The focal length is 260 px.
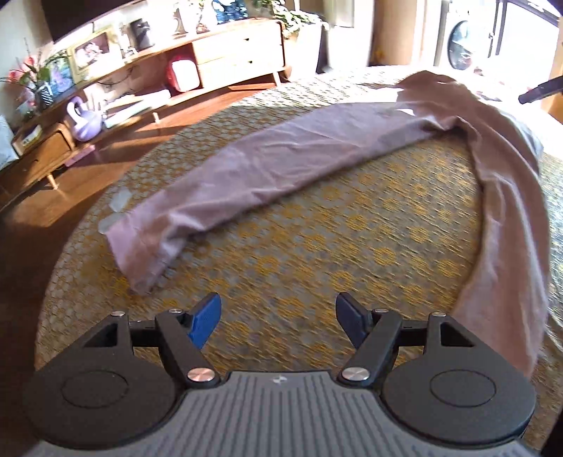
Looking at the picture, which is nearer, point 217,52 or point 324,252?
point 324,252

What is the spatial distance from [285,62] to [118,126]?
1058 millimetres

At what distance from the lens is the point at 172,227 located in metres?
0.250

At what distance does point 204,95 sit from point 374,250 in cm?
166.9

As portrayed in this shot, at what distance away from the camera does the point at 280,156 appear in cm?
31.3

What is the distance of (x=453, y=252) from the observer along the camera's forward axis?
0.228 meters

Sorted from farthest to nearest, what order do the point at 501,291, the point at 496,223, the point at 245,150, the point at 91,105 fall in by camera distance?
the point at 91,105 → the point at 245,150 → the point at 496,223 → the point at 501,291

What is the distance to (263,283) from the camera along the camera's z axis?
0.754 feet

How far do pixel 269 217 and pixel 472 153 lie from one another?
0.320 metres

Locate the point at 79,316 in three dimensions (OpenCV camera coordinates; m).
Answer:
(-0.218, 0.089, 0.218)

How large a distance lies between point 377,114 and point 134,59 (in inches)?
53.10

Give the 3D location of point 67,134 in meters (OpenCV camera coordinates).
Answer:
(-1.146, -0.543, 1.000)

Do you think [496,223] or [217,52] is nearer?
[496,223]

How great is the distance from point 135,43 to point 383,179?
1585mm

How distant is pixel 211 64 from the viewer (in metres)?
1.172

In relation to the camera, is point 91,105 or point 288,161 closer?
point 288,161

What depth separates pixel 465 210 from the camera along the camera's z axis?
25.6 centimetres

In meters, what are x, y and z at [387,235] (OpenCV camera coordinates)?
(0.109, 0.000, 0.247)

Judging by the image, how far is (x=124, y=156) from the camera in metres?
1.238

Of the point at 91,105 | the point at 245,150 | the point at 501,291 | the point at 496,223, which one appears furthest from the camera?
the point at 91,105

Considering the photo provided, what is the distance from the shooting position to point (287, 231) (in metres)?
0.258

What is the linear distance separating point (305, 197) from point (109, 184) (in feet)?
4.049

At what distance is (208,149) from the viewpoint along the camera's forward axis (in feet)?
1.128
